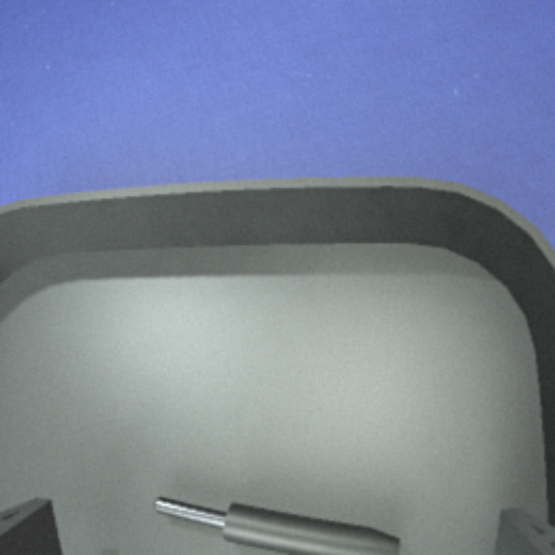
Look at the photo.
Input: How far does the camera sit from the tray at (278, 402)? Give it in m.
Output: 0.126
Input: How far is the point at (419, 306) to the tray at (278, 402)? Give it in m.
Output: 0.043
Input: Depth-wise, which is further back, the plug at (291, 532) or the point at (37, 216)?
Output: point at (37, 216)
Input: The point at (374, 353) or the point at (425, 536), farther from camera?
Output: point at (374, 353)
